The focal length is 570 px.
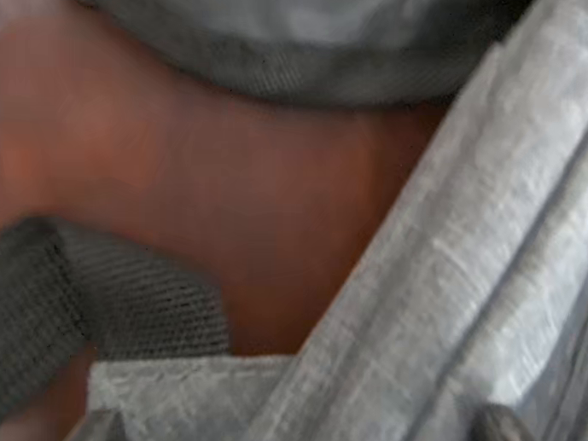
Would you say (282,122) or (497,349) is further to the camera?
(282,122)

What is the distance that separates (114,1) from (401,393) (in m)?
0.08

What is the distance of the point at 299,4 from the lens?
0.11 m

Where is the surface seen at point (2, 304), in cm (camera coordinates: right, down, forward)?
(-5.1, 1.3, 10.4)

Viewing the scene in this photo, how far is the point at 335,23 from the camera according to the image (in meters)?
0.12

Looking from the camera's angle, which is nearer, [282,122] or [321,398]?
[321,398]

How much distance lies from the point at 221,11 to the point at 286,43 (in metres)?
0.01

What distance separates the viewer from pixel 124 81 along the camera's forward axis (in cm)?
10.5

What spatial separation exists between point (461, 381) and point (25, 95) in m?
0.09

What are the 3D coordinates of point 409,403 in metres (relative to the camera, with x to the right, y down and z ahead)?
(0.017, 0.025, 0.091)

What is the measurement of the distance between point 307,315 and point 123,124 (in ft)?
0.18

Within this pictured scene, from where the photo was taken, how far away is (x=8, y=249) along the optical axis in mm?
103

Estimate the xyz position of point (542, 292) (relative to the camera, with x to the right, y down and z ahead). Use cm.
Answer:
(4.1, 1.0, 9.7)

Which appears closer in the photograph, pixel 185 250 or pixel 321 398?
pixel 321 398

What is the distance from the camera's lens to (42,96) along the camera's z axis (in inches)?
3.97

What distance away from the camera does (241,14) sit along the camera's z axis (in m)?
0.11

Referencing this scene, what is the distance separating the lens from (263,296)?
124 millimetres

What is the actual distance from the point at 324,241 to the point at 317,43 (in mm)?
40

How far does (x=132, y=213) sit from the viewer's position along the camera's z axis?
111 millimetres

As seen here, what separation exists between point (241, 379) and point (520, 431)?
0.140 feet

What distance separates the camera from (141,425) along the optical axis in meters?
0.10
